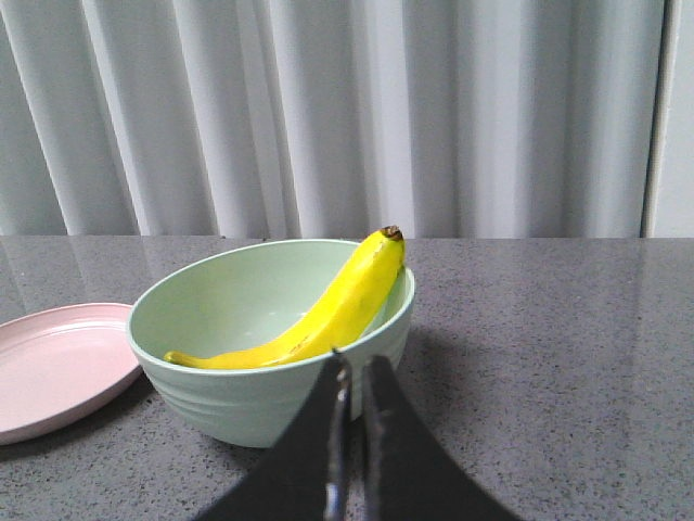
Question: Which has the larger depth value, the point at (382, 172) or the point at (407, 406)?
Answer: The point at (382, 172)

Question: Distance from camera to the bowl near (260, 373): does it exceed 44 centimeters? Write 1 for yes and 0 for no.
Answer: 0

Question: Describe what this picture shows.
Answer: A yellow banana sits in a pale green bowl on a dark speckled surface, with a pink dish to the left, a light grey curtain behind and dark gripper fingers in front.

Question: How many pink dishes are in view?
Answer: Just one

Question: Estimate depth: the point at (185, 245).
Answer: 76.2 centimeters

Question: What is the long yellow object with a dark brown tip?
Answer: It is a banana.

